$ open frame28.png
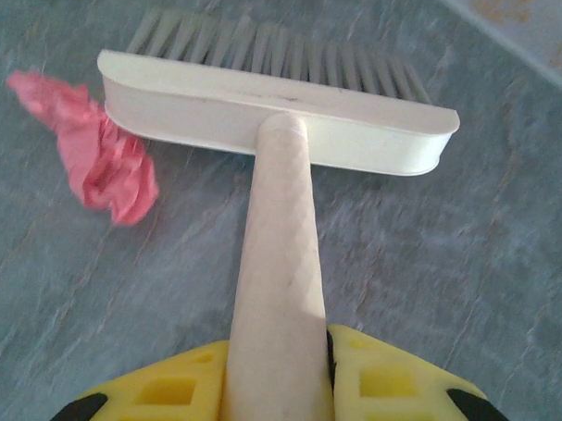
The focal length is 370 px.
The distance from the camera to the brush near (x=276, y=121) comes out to 14.1 centimetres.
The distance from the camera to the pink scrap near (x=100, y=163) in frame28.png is 15.6 centimetres.
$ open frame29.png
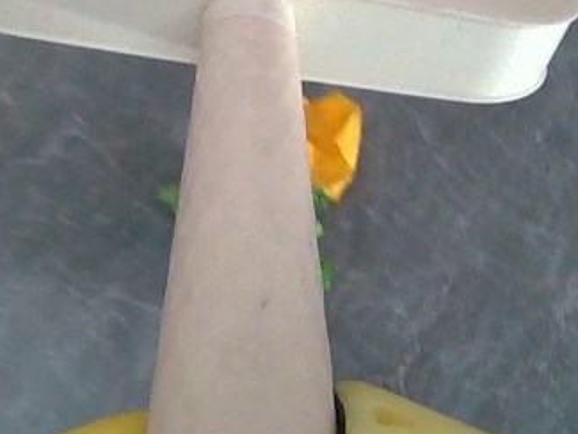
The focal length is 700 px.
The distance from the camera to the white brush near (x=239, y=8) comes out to 13.6 centimetres.
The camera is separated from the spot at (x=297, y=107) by 12.2 centimetres.
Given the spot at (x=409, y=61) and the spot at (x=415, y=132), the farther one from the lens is the spot at (x=415, y=132).
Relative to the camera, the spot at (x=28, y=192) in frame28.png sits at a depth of 15.9 centimetres.
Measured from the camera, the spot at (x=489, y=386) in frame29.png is 31.5 centimetres away.
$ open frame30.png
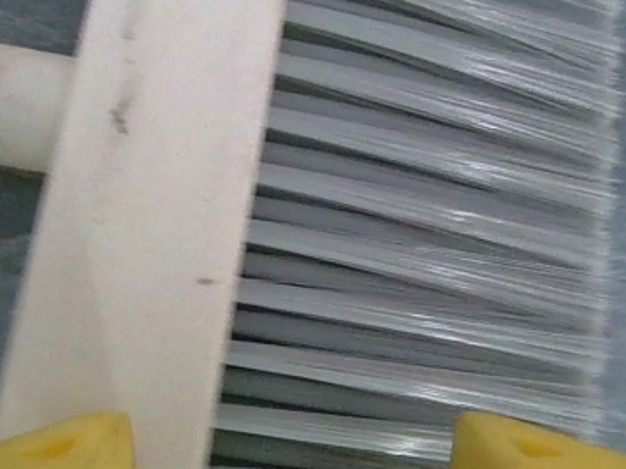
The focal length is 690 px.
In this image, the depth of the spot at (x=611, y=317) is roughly 13.6 centimetres.
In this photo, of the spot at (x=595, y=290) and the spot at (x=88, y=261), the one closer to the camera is the spot at (x=88, y=261).
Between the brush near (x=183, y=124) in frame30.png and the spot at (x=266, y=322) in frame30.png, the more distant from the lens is the spot at (x=266, y=322) in frame30.png.
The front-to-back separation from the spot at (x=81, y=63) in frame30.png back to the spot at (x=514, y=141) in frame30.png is 3.4 centimetres.
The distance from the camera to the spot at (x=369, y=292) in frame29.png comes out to 31.2 centimetres.
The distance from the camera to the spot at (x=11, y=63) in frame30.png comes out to 10.6 centimetres.
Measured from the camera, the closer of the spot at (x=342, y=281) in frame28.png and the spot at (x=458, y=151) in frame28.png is the spot at (x=342, y=281) in frame28.png.
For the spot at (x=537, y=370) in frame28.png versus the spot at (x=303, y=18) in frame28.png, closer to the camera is the spot at (x=537, y=370) in frame28.png.
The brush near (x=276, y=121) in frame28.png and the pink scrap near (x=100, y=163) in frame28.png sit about 7.9 centimetres from each other.
